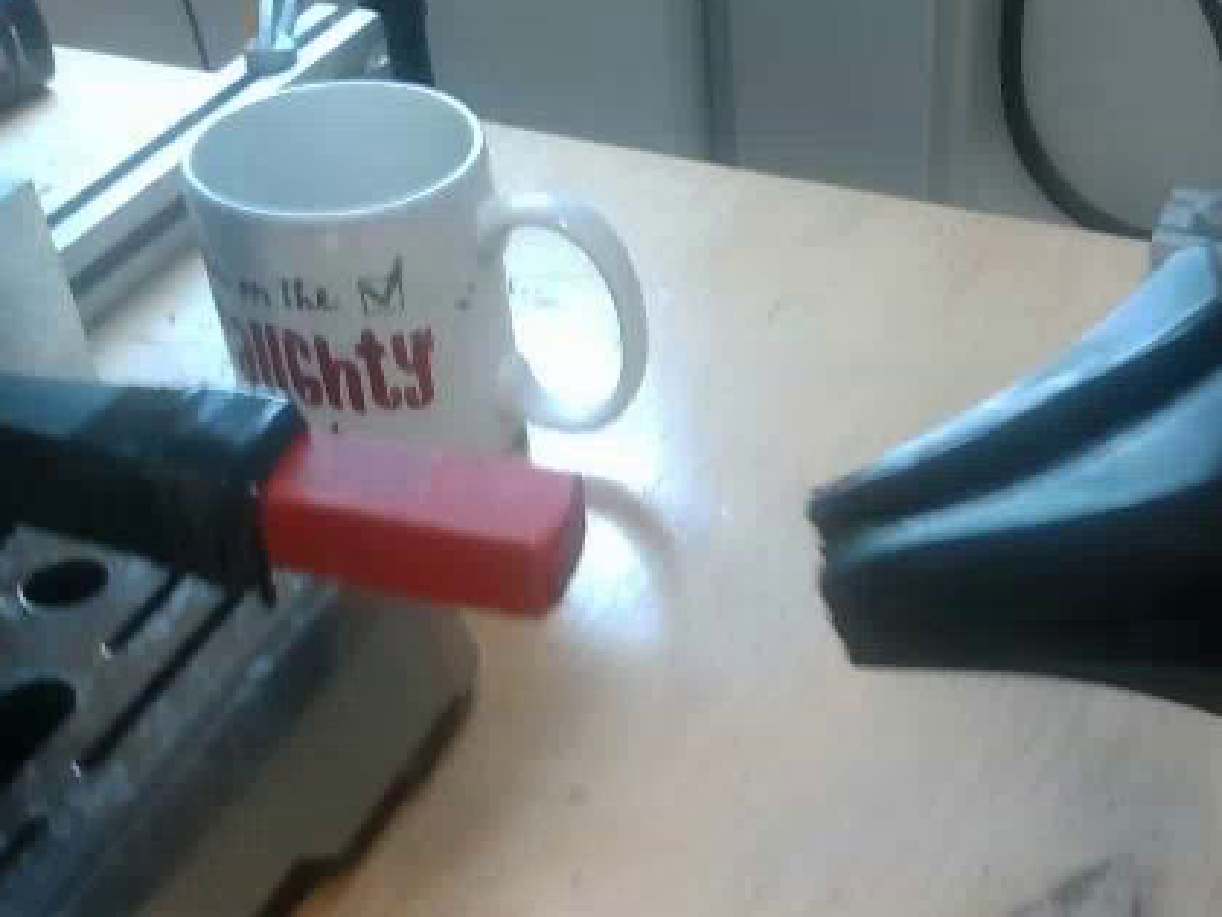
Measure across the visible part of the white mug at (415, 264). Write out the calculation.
Real size ≈ 10.6 cm
Edges: (221, 317), (598, 215)
Apparent size = sqrt((598 - 221)^2 + (317 - 215)^2) = 391 px
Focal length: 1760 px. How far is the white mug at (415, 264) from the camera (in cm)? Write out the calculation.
Depth = focal length * real size / apparent size = 1760 * 10.6 / 391 = 47.7 cm
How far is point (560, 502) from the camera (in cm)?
27.4
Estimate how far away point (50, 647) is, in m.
0.39
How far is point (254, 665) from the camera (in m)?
0.38
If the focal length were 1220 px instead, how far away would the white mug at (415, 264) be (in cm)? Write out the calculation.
Depth = focal length * real size / apparent size = 1220 * 10.6 / 391 = 33.1 cm
